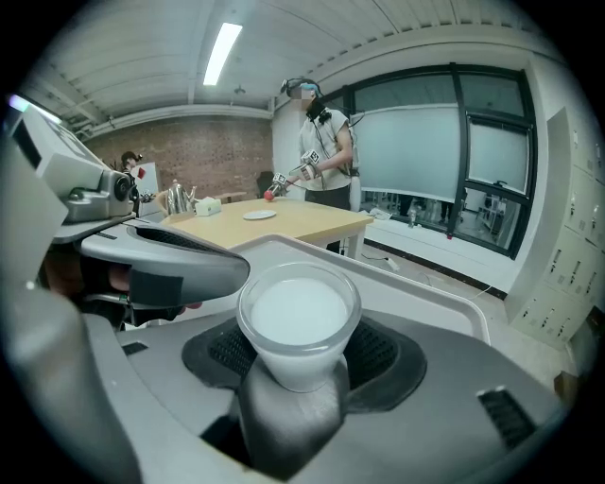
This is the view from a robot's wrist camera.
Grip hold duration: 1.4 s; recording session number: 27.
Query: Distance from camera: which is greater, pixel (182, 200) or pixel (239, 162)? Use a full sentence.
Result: Of pixel (182, 200) and pixel (239, 162), the camera is farther from pixel (239, 162).
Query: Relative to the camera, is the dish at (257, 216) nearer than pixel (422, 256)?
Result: yes
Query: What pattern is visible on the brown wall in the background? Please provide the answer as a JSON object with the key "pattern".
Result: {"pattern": "brick"}
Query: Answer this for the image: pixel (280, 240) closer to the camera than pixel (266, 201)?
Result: yes
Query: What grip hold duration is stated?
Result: The stated grip hold duration is 1.4 s.
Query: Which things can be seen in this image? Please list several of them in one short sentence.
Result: A cup, a gripper, a tray, a table, a white plate, a person, windows and lockers can be seen.
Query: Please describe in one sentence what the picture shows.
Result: The picture shows a wide-angle view of a room in which a gripper holds a cup in the foreground while a person wearing equipment stands beside a table.
